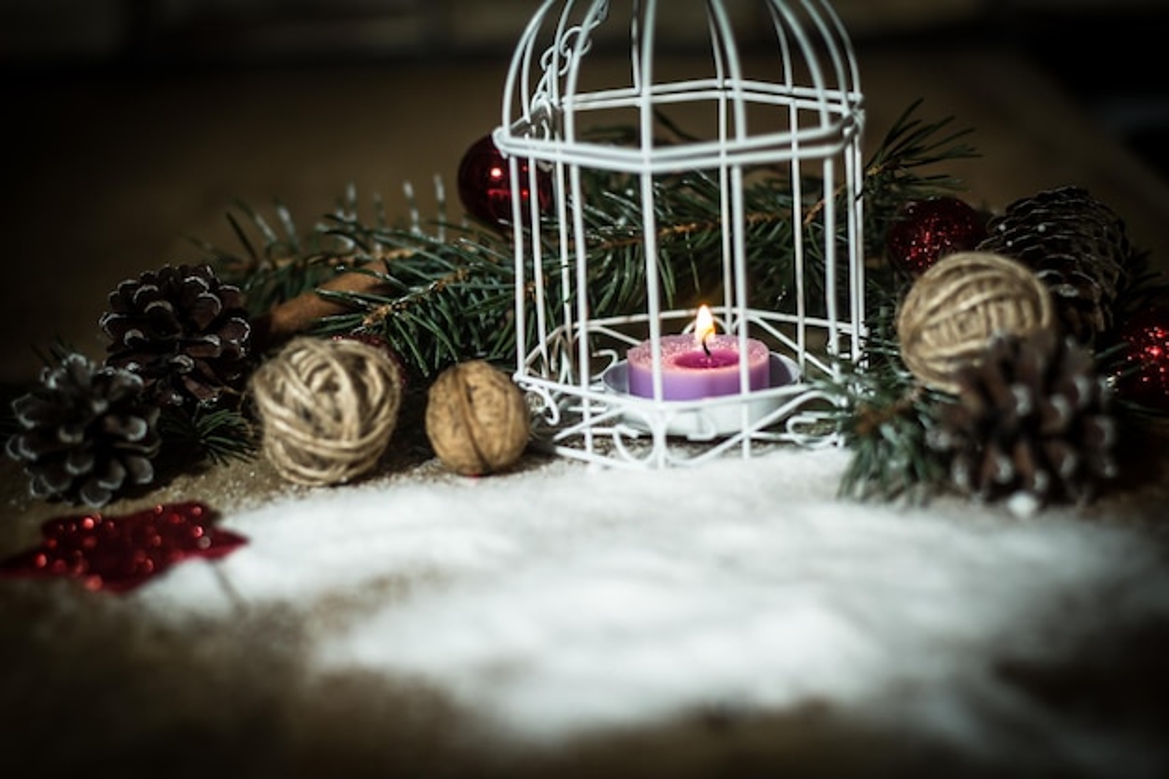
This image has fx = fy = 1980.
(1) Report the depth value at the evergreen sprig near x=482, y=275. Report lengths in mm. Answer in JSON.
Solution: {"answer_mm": 624}
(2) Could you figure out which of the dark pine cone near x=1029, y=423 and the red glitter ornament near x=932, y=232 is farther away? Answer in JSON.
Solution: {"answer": "red glitter ornament"}
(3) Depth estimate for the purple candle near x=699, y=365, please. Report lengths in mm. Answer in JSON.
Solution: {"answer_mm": 570}
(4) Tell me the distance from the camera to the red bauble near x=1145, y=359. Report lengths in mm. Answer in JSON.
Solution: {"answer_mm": 580}
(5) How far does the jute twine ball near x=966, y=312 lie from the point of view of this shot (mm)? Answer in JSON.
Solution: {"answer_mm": 522}
